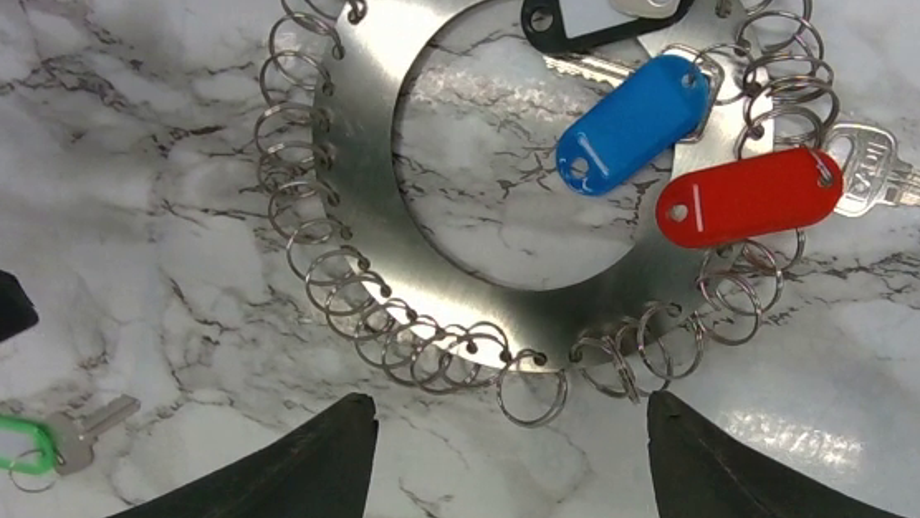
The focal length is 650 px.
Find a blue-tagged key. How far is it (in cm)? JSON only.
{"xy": [634, 124], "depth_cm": 18.2}
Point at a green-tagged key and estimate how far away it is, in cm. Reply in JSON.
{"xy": [50, 442], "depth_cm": 26.1}
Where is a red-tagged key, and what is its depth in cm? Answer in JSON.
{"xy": [750, 196], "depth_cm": 17.4}
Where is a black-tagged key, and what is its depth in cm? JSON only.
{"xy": [571, 4], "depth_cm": 18.1}
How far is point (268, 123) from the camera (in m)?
0.213
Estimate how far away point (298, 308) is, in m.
0.226
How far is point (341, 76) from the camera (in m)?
0.203
